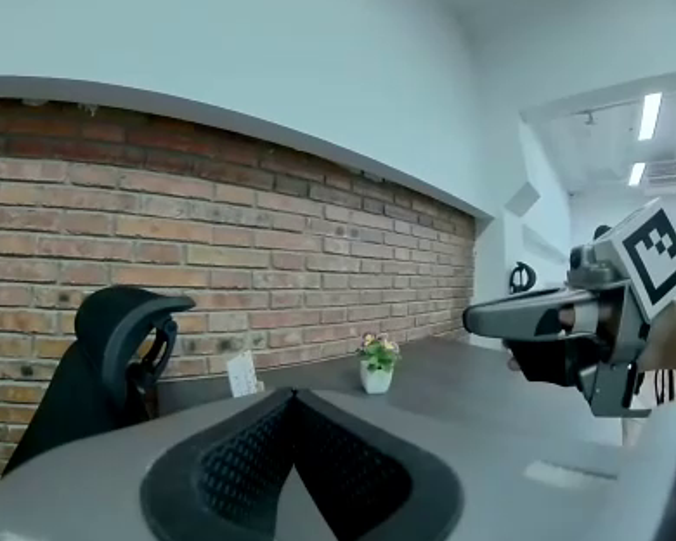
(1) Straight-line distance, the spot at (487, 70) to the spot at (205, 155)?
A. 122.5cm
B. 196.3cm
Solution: B
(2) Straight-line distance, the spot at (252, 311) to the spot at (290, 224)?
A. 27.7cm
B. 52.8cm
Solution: A
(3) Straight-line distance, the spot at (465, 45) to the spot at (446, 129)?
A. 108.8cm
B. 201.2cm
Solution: A
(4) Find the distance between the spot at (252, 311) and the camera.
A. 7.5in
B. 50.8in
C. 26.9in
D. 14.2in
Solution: C
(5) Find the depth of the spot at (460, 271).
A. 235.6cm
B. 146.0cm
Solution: B
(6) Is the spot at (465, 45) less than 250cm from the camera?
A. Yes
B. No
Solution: A
